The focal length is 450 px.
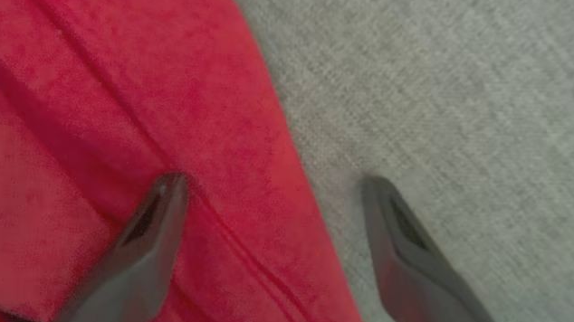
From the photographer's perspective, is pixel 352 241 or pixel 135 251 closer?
pixel 135 251

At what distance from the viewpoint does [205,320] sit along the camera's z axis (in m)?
0.102

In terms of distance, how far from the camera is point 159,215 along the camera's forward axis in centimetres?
8.4

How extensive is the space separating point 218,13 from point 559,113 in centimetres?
8.0

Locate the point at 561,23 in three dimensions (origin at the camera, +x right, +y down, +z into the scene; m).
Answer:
(0.061, -0.030, 0.100)

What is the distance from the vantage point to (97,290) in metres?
0.068

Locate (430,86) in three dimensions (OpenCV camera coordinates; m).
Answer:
(0.032, -0.017, 0.101)

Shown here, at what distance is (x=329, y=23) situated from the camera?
9.7cm

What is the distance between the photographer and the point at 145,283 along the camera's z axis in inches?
2.96

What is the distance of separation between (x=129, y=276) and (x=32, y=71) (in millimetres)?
45

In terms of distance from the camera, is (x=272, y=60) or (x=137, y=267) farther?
(x=272, y=60)

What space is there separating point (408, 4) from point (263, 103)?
0.038 m

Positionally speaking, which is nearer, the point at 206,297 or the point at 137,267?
the point at 137,267

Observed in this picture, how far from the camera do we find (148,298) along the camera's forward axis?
0.077 m

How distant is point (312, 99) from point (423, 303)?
47 millimetres

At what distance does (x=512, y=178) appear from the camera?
106 mm

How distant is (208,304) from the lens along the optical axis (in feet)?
0.330

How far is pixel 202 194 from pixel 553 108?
0.081 m

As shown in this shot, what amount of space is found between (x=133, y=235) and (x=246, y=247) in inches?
1.09

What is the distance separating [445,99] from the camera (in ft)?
0.335

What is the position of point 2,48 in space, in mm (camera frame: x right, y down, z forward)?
(-55, -22, 81)
